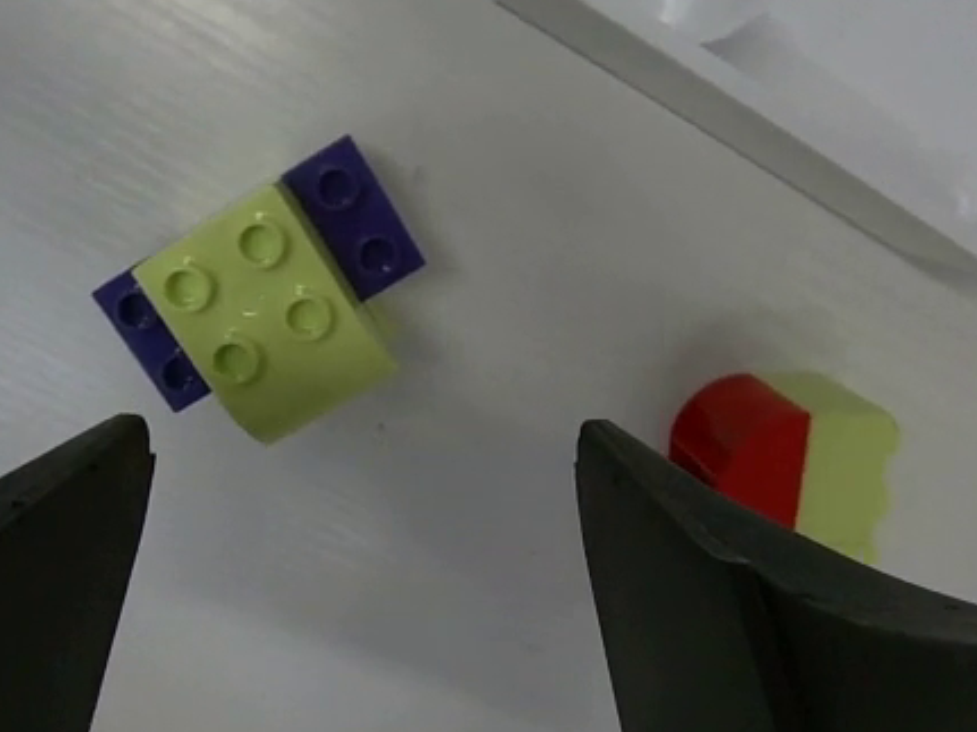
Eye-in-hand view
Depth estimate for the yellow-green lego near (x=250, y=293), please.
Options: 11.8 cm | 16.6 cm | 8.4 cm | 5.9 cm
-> 16.6 cm
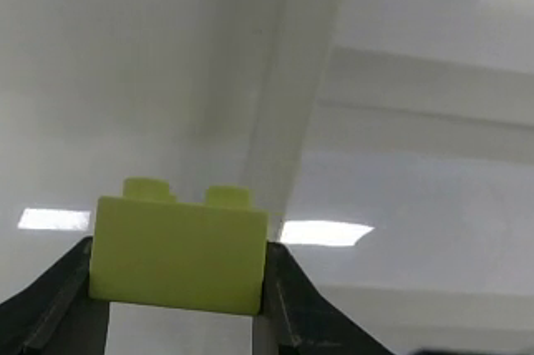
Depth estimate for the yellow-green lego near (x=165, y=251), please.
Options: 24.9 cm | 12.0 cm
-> 12.0 cm
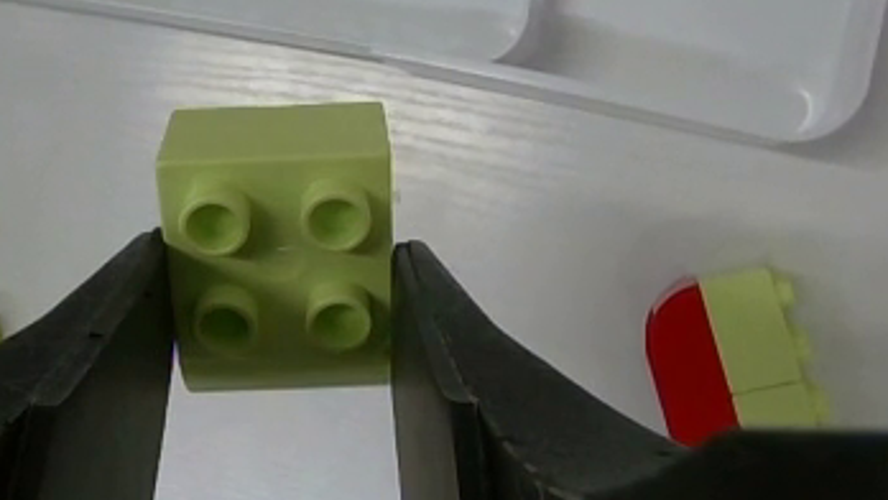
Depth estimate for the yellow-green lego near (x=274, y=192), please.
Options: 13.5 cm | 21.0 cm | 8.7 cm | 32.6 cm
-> 13.5 cm
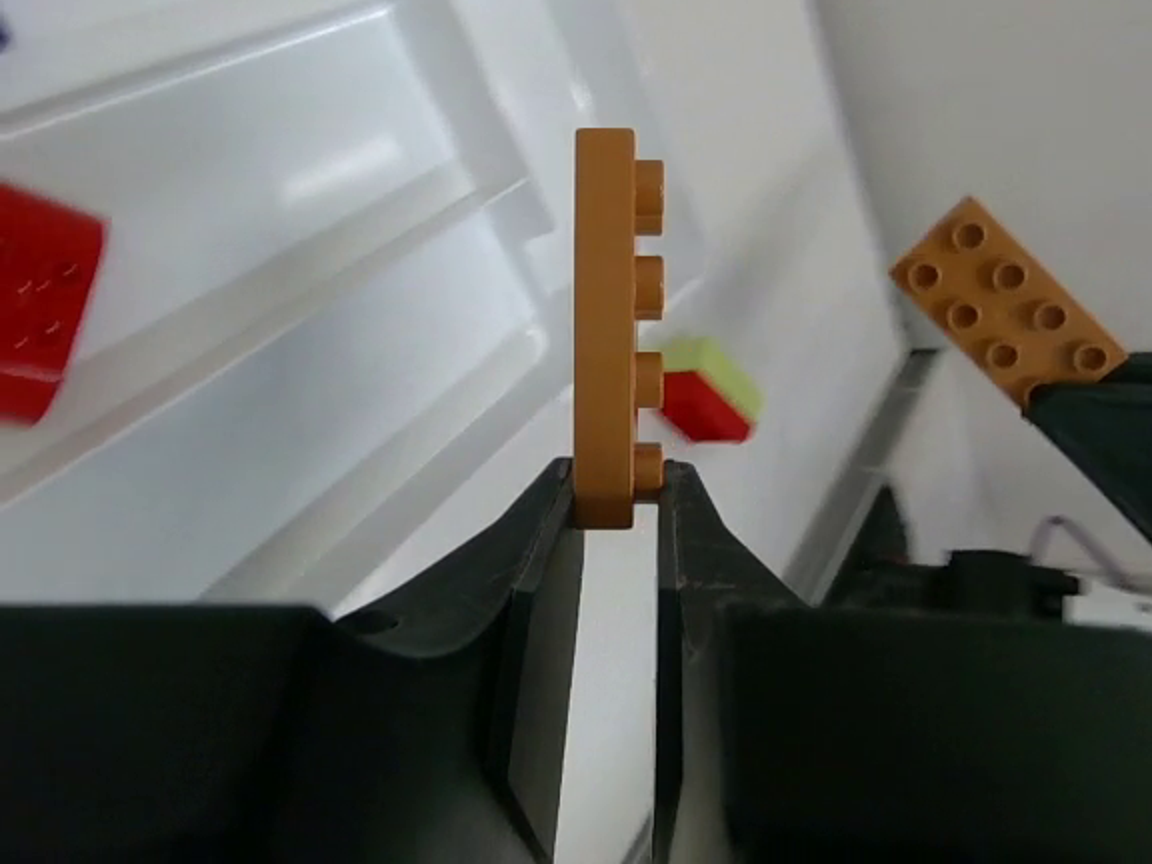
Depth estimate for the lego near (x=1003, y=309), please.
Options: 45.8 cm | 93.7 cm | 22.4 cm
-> 22.4 cm
